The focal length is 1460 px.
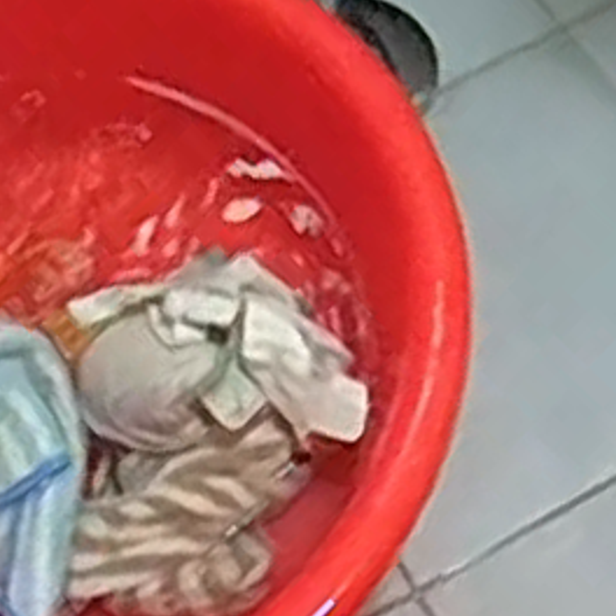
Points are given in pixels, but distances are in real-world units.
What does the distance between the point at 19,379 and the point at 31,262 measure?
0.113 meters

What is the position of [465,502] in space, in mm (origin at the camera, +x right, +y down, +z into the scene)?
(97, 121, 899)

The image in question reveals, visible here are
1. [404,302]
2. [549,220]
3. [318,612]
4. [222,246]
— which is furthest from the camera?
[549,220]

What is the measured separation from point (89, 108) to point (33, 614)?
32.6 cm

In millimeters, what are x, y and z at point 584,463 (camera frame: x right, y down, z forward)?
(174, 98, 914)

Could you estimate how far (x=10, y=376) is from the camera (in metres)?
0.826

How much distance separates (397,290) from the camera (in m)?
0.789

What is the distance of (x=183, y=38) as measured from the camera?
87.7 centimetres

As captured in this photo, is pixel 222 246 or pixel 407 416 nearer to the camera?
pixel 407 416

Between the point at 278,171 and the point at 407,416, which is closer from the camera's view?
the point at 407,416

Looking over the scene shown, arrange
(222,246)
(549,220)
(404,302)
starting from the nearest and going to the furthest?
(404,302) → (222,246) → (549,220)

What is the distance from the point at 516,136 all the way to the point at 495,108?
25 millimetres

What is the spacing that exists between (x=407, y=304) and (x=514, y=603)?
19.1cm

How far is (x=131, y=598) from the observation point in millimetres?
776

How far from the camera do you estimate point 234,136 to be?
898 millimetres

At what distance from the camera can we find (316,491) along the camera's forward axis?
0.837 metres

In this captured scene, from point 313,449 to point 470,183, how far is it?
26.6 centimetres

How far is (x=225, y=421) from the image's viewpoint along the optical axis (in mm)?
779

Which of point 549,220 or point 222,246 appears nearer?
point 222,246

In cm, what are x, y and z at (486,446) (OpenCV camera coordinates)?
(11.3, 8.8, 91.7)

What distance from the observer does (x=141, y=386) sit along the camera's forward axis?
31.17 inches

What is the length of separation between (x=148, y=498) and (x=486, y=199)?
1.099ft

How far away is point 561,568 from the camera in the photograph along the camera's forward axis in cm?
84.0
